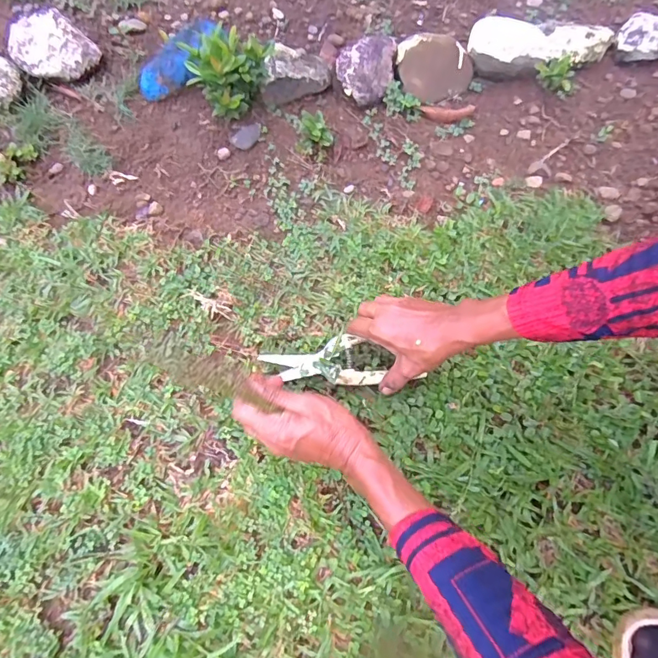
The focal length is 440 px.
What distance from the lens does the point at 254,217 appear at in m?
0.636

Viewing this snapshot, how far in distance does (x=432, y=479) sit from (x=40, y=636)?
0.413m

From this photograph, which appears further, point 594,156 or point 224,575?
point 594,156

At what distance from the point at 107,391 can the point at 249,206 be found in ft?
1.032

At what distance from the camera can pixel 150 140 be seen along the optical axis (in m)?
0.681

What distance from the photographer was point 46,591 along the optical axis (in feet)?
1.444

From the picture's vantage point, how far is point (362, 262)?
1.924 feet

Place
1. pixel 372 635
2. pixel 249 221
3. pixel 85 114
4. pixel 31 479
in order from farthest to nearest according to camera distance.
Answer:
pixel 85 114, pixel 249 221, pixel 31 479, pixel 372 635

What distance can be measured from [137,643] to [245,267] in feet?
1.371

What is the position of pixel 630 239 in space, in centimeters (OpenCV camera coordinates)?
(42.1, -12.5, 61.7)

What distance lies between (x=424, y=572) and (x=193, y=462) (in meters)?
0.271

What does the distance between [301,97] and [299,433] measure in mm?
576

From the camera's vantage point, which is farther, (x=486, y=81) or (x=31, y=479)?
(x=486, y=81)

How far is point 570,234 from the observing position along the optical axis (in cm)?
60.0

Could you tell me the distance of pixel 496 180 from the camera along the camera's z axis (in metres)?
0.659

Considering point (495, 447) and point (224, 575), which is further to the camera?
point (495, 447)

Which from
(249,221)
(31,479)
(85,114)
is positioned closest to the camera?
(31,479)

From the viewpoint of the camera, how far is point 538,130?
2.299 feet

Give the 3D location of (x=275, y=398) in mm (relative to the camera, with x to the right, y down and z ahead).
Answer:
(-48, 62, 391)

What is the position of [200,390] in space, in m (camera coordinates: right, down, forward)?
(-0.148, 0.071, 0.510)

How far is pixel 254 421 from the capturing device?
37.9 centimetres

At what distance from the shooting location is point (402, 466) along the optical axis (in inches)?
18.91

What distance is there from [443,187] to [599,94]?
0.336m
